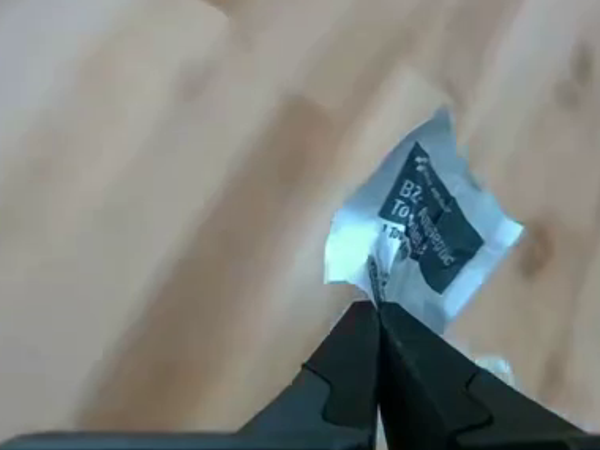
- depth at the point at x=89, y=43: 24.1 cm
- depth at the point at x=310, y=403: 6.4 cm
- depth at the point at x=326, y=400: 6.5 cm
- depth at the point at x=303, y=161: 24.4 cm
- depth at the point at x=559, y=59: 29.5 cm
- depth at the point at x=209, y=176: 23.3 cm
